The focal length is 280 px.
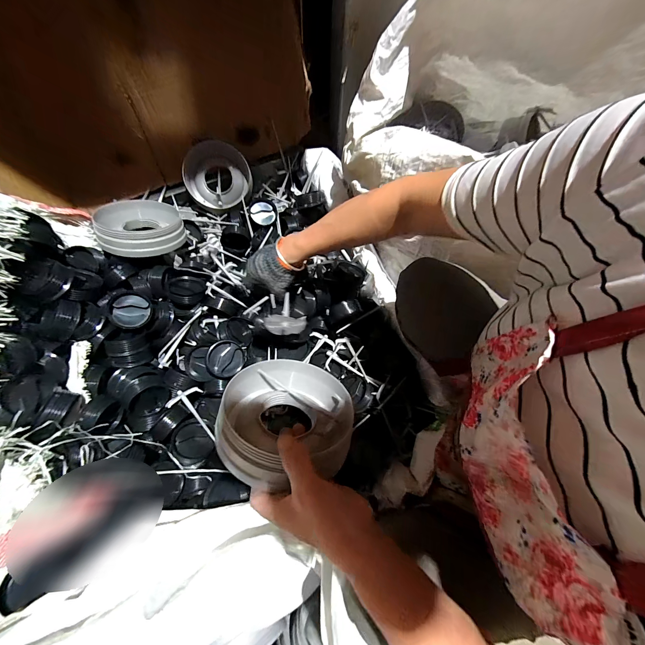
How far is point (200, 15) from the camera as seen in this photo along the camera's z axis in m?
0.88

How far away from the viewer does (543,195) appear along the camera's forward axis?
21.1 centimetres

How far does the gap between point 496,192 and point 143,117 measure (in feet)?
2.86

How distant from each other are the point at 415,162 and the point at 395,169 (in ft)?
0.12

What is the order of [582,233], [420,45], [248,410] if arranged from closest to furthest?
[582,233] → [248,410] → [420,45]

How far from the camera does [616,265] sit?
0.18 m

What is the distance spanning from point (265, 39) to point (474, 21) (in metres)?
0.78

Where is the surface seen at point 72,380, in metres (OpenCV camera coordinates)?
(-0.416, 0.096, 0.472)

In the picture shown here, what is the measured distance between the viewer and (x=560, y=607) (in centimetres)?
18.7

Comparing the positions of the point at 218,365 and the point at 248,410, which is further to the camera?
the point at 218,365

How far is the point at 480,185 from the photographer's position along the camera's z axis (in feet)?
0.85

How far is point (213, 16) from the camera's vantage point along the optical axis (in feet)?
2.88

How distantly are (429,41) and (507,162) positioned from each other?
56.5cm

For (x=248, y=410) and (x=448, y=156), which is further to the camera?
(x=448, y=156)

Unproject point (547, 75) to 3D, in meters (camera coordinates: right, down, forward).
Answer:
(0.404, -0.444, 0.510)

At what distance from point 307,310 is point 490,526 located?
16.57 inches

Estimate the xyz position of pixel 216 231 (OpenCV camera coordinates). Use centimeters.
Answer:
(-26.9, -23.2, 72.0)

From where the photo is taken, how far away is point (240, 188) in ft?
2.48

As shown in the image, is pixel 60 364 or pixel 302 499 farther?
pixel 60 364

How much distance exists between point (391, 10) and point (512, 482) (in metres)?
0.95

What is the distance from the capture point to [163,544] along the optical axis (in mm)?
387

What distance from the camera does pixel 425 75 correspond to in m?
0.67

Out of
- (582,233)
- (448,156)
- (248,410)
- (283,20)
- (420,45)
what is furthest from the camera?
(283,20)
